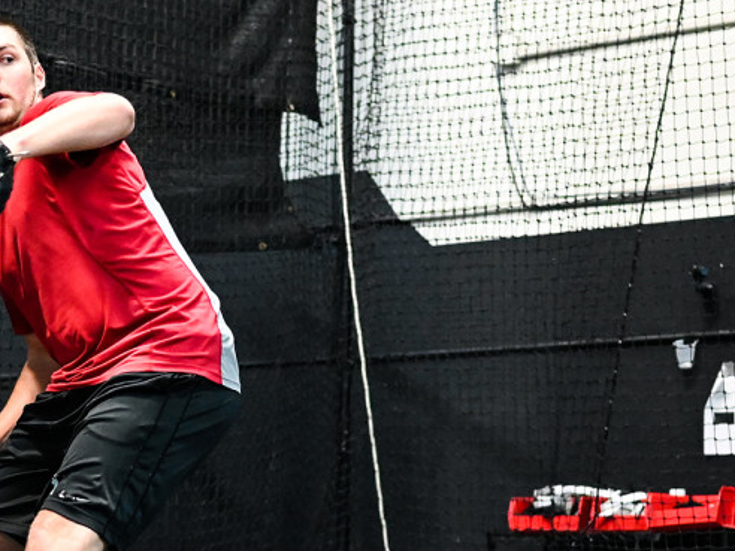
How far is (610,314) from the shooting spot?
5.96 meters

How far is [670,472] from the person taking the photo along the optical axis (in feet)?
19.0

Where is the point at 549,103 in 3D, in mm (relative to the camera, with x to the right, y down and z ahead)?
(696, -656, 6144)

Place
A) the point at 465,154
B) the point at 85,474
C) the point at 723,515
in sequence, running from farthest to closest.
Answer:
1. the point at 465,154
2. the point at 723,515
3. the point at 85,474

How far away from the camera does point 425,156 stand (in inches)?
251

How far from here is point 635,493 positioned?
221 inches

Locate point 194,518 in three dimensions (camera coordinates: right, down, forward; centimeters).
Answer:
(-61, 85, 542)

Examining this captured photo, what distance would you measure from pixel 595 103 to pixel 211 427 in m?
3.69

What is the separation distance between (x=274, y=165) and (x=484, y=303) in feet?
3.29

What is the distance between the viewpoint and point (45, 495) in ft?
8.42

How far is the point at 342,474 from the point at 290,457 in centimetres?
29

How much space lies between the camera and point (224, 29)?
574 centimetres

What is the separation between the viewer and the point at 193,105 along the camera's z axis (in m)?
5.57

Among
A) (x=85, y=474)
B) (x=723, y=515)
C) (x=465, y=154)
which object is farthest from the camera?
(x=465, y=154)

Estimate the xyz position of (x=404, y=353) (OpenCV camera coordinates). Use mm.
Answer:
(144, 309, 6193)

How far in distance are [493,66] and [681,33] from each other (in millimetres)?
744

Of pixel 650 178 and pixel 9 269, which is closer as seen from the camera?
pixel 9 269

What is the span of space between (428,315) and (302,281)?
60cm

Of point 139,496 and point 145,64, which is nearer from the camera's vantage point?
point 139,496

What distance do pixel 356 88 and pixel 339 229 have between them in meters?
0.61

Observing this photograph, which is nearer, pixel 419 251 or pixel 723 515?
pixel 723 515

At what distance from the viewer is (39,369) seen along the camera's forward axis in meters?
2.90

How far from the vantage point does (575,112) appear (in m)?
6.10
